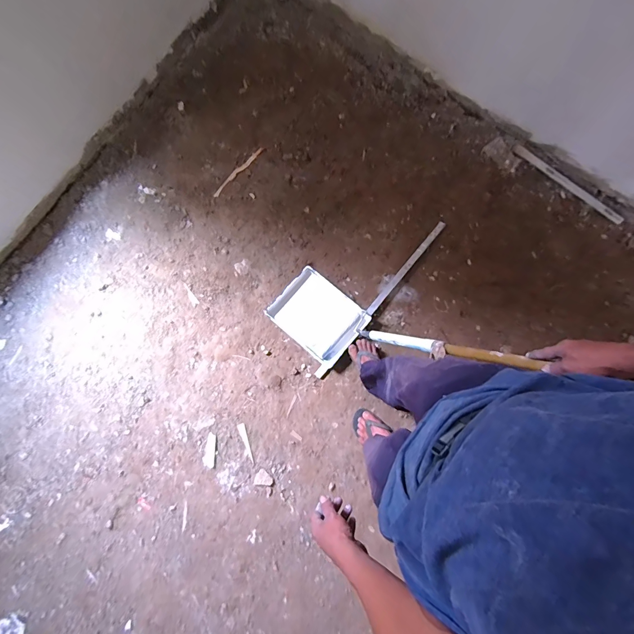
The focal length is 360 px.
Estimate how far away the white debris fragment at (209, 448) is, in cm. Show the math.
Opposite edges: (211, 432), (208, 468)
Actual size ≈ 13.2 cm
Apparent size = √((211 − 208)² + (468 − 432)²) = 36 px
Depth = focal length × actual size / apparent size = 360 × 13.2 / 36 = 132.0 cm
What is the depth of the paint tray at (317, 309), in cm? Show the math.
Opposite edges: (285, 287), (350, 343)
Actual size ≈ 34.7 cm
Apparent size = √((350 − 285)² + (343 − 287)²) = 86 px
Depth = focal length × actual size / apparent size = 360 × 34.7 / 86 = 145.3 cm
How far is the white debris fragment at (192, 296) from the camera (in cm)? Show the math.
Opposite edges: (183, 283), (197, 305)
Actual size ≈ 10.8 cm
Apparent size = √((197 − 183)² + (305 − 283)²) = 26 px
Depth = focal length × actual size / apparent size = 360 × 10.8 / 26 = 149.5 cm
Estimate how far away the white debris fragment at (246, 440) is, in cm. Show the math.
Opposite edges: (240, 423), (253, 463)
Actual size ≈ 15.4 cm
Apparent size = √((253 − 240)² + (463 − 423)²) = 42 px
Depth = focal length × actual size / apparent size = 360 × 15.4 / 42 = 132.0 cm
